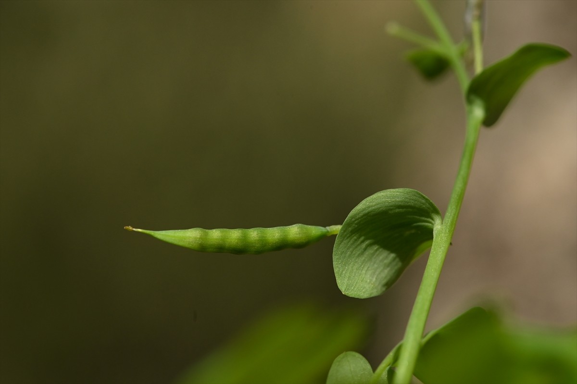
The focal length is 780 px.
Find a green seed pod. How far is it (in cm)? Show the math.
Position in the image: (243, 237)
Endpoints: (124, 227), (337, 233)
Size in pixels = sqrt((337 - 124)^2 + (233 - 227)^2) = 213 px
Real size ≈ 2.0 cm
Distance = focal length * real size / size in pixels = 780 * 2.0 / 213 = 7.3 cm
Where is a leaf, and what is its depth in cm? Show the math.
Position in the image: (382, 240)
Endpoints: (340, 288), (423, 195)
Size in pixels = sqrt((423 - 340)^2 + (288 - 195)^2) = 125 px
Real size ≈ 1.2 cm
Distance = focal length * real size / size in pixels = 780 * 1.2 / 125 = 7.5 cm
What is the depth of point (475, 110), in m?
0.09
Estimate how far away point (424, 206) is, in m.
0.07
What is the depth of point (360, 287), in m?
0.07
